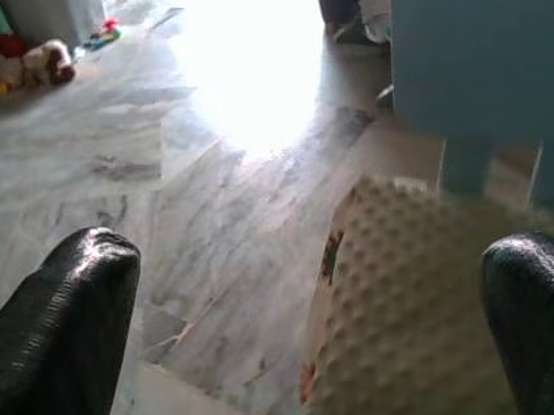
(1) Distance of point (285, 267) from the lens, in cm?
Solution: 106.6 cm
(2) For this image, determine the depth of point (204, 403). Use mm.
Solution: 859 mm
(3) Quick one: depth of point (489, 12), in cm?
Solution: 48.0 cm
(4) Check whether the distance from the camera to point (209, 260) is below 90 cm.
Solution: no
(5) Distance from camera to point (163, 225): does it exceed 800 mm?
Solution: yes
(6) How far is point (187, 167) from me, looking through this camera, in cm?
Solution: 133.9 cm
